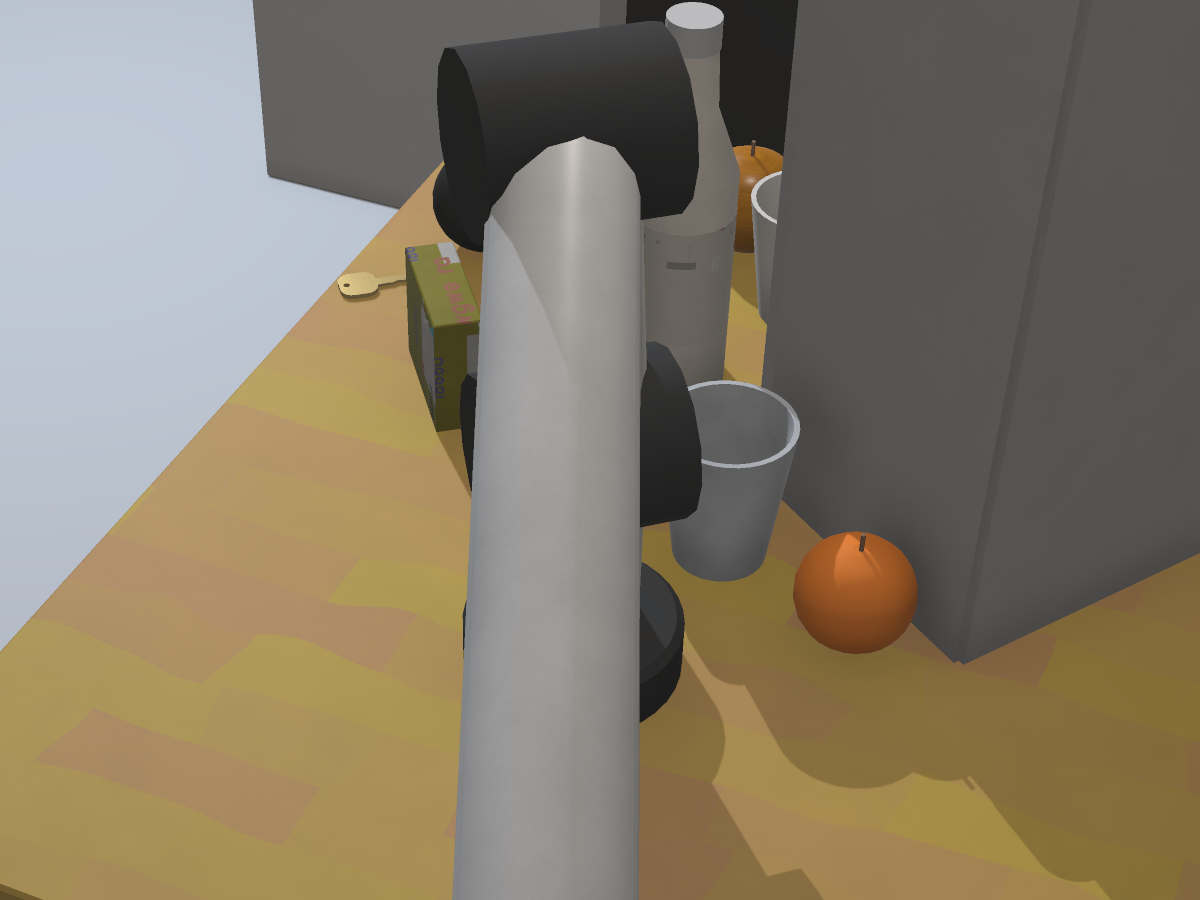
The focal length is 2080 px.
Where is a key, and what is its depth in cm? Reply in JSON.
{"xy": [365, 284], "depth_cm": 127.8}
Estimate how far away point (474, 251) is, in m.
1.315
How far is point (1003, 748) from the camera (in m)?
0.997
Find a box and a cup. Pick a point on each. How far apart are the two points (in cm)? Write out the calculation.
Box: at (441, 328), depth ≈ 112.8 cm
Cup: at (736, 490), depth ≈ 103.2 cm
Gap across the image ≈ 17.6 cm
Depth gap = 112.8 - 103.2 = 9.6 cm
Total distance = √(gap across the image² + depth gap²) = √(17.6² + 9.6²) = 20.0 cm
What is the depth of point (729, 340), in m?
1.249
